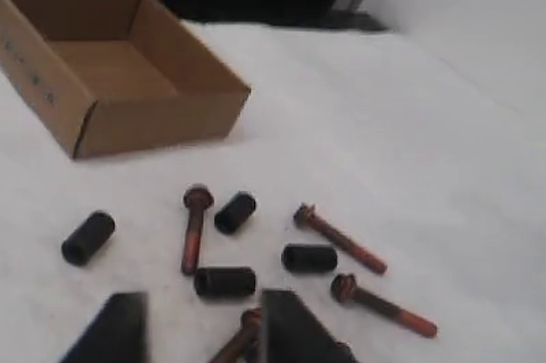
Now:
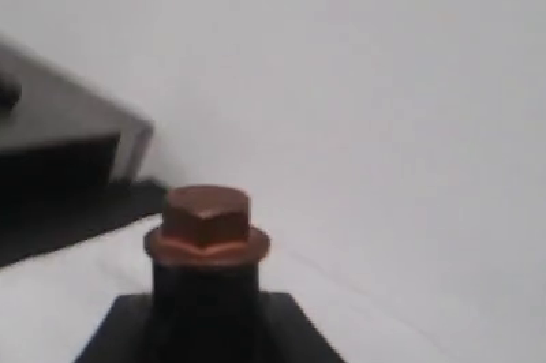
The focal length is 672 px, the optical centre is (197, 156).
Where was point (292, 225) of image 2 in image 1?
[487, 60]
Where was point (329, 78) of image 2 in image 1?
out of view
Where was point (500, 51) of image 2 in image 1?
out of view
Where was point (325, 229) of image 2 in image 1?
[517, 63]
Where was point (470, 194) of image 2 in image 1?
out of view
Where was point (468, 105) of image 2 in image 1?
out of view
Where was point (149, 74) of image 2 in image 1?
out of view
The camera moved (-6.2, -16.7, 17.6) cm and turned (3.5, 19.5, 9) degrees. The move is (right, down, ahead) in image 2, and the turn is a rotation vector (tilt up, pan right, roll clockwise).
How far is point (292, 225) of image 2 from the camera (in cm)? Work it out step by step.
Same point in image 1: (487, 60)
Lens distortion: small
Corrected for the turn = (487, 60) rotated by (-3.5, -19.5, -9) degrees = (228, 84)
Parallax in y = 84 - 225 = -141 px
Pixels from centre = 84 - 156 = -72 px
Depth = (focal length × move down - pixels from centre × move ahead) / parallax = (672 × (-16.7) - (-72) × 17.6) / (-141) = (-11222.4 - (-1267.2)) / (-141) = -9955.2 / (-141) = 70.6 cm
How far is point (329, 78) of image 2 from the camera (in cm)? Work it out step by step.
Same point in image 1: out of view, so can't triangulate
Depth by eye ≈ 65.8 cm
